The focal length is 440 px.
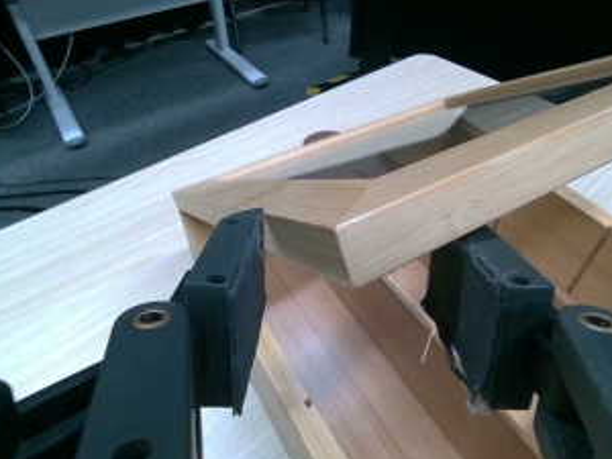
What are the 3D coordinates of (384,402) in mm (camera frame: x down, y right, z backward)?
(104, 47, -266)

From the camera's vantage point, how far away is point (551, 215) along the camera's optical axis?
296 mm

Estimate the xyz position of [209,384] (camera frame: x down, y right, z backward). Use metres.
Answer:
(0.027, -0.017, -0.079)

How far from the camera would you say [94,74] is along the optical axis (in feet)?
6.74

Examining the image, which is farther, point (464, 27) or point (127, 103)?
point (127, 103)

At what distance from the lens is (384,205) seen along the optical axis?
8.7 cm

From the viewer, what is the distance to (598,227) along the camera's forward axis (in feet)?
0.89

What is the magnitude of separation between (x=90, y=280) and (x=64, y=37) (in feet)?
6.94

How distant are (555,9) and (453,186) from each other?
1310 millimetres

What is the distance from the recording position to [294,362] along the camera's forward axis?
0.945 ft

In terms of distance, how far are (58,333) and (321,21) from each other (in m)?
2.52

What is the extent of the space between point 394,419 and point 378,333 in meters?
0.05

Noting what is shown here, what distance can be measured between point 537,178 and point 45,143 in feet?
6.11

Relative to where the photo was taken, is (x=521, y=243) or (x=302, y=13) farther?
(x=302, y=13)

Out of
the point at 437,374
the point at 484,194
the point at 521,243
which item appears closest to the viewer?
the point at 484,194

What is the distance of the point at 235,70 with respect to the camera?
2032mm

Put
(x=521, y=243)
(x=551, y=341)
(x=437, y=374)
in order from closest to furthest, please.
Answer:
(x=551, y=341)
(x=437, y=374)
(x=521, y=243)

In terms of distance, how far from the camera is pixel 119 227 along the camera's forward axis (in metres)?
0.39

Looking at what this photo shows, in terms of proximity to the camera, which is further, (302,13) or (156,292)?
(302,13)

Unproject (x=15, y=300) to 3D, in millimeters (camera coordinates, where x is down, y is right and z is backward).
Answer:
(53, -217, -331)

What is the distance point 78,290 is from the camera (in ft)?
1.11

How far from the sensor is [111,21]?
1851 millimetres

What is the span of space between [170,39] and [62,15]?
2.210ft
